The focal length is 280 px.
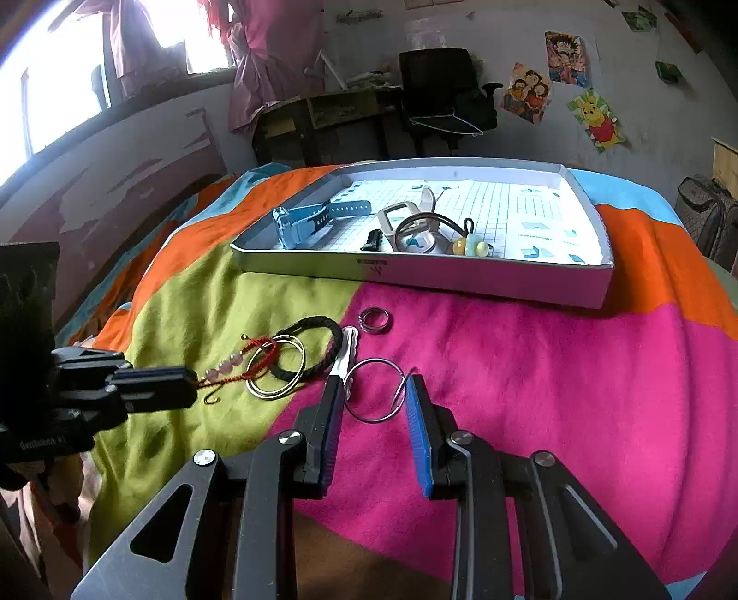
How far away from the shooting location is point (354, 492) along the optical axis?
0.377ft

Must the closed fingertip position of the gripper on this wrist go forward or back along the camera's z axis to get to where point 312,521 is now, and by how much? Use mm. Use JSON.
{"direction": "back", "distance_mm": 24}

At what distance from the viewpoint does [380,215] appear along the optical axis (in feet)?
0.779

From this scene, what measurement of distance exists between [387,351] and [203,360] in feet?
0.510

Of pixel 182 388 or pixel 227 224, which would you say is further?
pixel 227 224

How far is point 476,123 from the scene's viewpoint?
1121 millimetres

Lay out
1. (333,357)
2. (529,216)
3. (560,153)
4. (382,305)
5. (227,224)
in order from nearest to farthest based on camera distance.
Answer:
(333,357) → (382,305) → (529,216) → (227,224) → (560,153)

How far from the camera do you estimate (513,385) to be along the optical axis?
137 mm

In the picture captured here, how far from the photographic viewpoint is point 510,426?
0.399ft

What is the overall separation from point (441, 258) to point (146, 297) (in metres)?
0.306

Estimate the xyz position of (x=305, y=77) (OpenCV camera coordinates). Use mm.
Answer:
(-356, -1265, 1116)

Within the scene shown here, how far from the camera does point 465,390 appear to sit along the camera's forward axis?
14.4 cm

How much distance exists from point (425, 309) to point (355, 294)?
0.056 metres

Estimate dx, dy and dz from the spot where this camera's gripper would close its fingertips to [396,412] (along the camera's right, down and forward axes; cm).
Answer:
(1.2, 1.8, 1.6)

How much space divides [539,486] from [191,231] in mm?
511

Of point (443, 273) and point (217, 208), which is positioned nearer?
point (443, 273)

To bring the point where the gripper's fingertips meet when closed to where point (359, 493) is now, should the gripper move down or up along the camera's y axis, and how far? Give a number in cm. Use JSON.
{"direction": "down", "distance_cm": 5.0}

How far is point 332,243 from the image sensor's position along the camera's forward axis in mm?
286

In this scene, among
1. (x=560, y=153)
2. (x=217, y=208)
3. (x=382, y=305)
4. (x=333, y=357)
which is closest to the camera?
(x=333, y=357)

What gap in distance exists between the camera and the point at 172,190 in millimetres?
820

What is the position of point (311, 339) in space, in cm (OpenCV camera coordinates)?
(-4.2, 2.0, 19.6)

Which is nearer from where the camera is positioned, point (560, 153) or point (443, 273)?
point (443, 273)

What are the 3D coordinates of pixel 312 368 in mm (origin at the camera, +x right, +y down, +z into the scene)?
(-37, 35, 172)

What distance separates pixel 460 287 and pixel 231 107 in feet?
4.320

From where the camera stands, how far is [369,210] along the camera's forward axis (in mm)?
318

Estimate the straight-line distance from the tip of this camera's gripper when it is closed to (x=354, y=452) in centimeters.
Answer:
3.7

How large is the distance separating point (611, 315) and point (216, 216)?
2.043 ft
